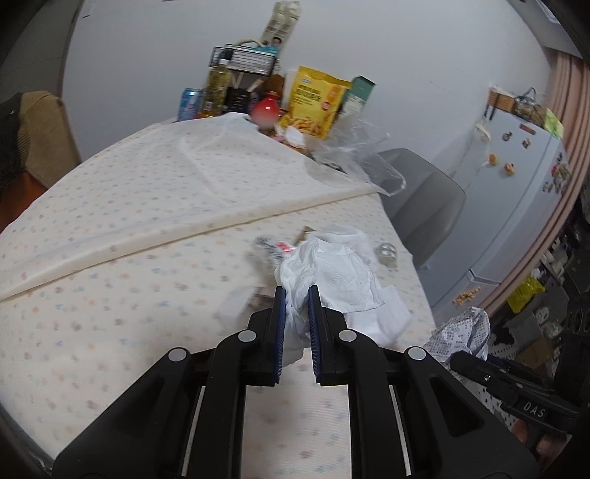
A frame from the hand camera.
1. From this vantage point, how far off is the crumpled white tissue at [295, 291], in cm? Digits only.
13.0
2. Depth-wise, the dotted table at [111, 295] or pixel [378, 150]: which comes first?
dotted table at [111, 295]
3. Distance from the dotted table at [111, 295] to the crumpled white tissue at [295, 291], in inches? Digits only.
7.3
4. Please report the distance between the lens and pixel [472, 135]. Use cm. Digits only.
90.3
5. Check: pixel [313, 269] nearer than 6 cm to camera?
no
